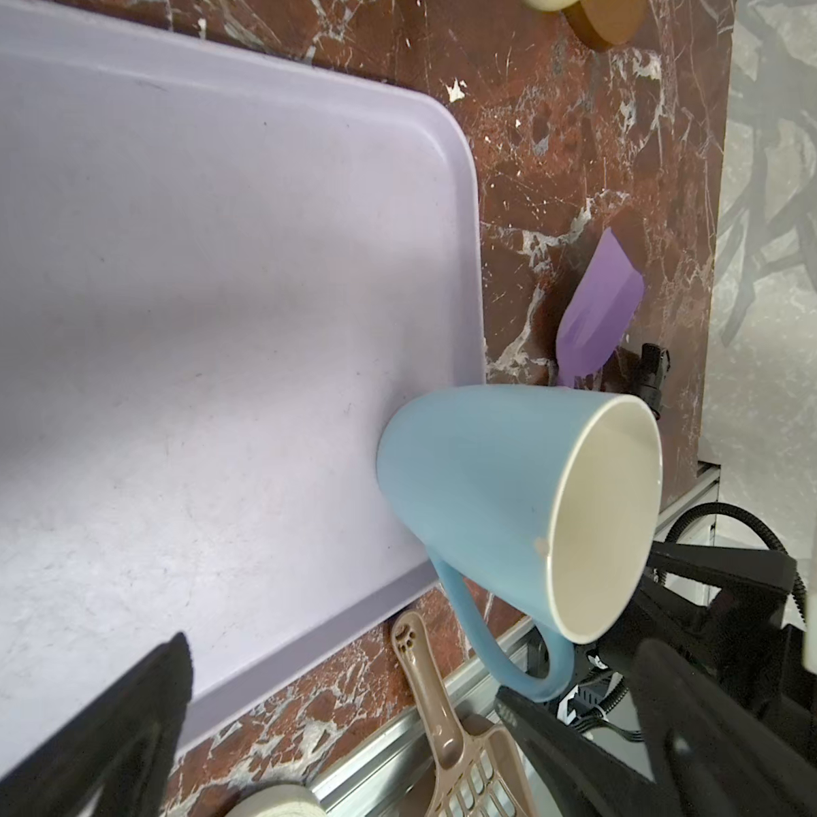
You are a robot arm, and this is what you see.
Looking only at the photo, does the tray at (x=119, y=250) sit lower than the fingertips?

no

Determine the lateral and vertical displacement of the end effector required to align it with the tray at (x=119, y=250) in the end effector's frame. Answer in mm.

left by 90 / up by 64

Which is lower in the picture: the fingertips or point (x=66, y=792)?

point (x=66, y=792)

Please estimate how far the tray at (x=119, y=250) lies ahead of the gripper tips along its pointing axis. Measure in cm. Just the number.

9.0

